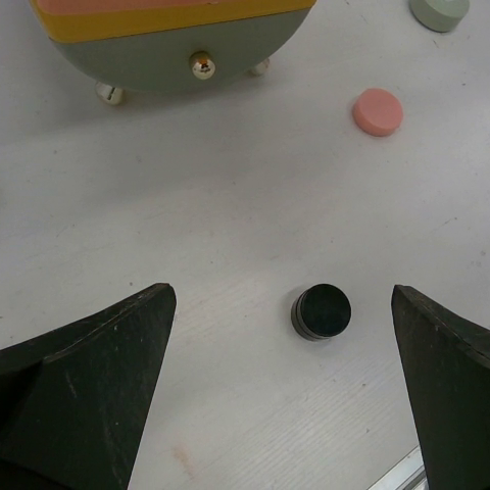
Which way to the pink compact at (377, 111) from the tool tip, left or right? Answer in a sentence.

Measured against the claw, the pink compact at (377, 111) lies right.

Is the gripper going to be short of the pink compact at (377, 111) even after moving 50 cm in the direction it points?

No

